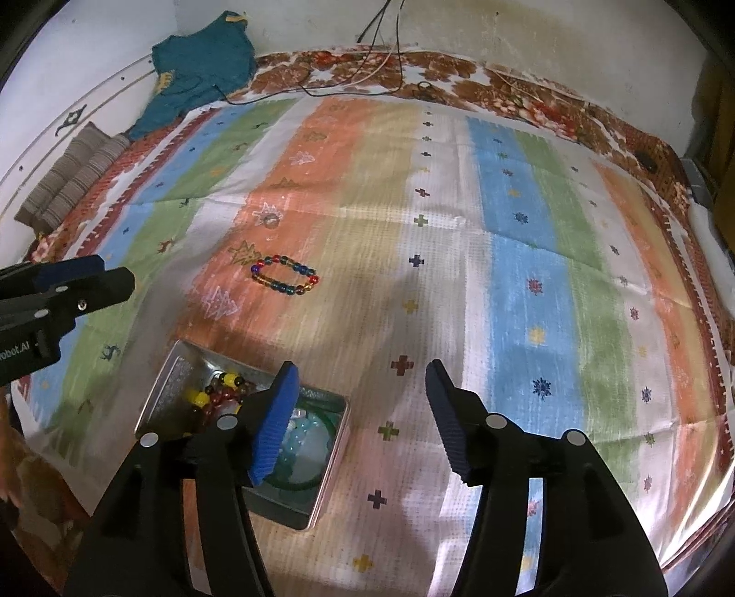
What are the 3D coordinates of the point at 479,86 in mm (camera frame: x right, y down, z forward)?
(313, -590, 568)

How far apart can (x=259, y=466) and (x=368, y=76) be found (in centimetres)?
83.4

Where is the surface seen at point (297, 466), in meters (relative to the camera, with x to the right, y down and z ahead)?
(-0.054, 0.131, 0.190)

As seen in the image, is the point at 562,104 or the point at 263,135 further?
the point at 562,104

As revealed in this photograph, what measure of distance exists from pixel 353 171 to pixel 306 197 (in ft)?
0.274

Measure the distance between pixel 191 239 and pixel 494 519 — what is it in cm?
38.8

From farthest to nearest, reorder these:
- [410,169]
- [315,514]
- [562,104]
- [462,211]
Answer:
[562,104] > [410,169] > [462,211] > [315,514]

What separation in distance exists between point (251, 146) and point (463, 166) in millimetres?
363

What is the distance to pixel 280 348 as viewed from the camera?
0.245 m

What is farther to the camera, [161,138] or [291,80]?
[291,80]

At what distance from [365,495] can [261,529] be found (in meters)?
0.089

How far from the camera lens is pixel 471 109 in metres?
0.523

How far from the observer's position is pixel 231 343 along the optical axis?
0.808 ft

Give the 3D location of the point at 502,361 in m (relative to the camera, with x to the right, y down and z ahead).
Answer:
(0.126, 0.057, 0.237)

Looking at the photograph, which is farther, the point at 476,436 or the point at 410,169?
the point at 410,169

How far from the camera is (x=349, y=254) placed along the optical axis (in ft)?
0.986

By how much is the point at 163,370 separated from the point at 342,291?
18.0 centimetres

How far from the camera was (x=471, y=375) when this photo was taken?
0.228 metres

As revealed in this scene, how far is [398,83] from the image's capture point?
57.3 cm

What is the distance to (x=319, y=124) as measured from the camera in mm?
450

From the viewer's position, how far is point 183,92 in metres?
0.537

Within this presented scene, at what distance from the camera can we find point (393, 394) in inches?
8.76

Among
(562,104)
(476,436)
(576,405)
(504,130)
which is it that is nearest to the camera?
(476,436)
